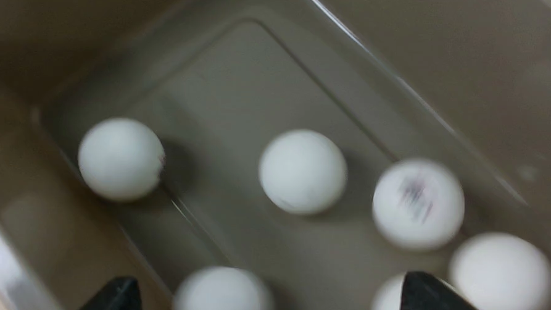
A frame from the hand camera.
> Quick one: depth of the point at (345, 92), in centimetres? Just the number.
29.4
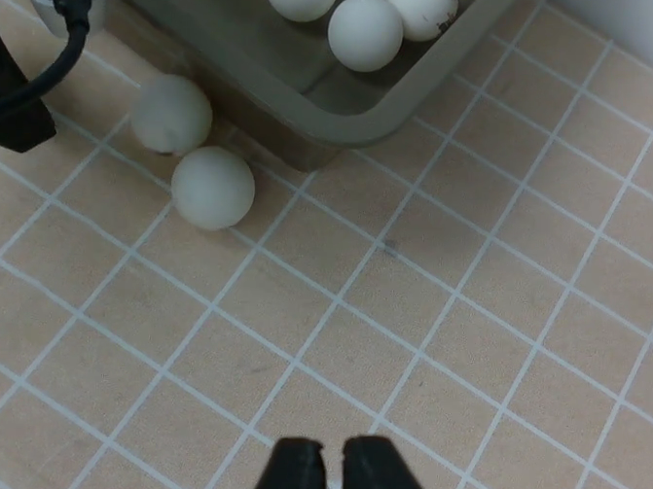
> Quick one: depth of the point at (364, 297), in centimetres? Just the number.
43.8
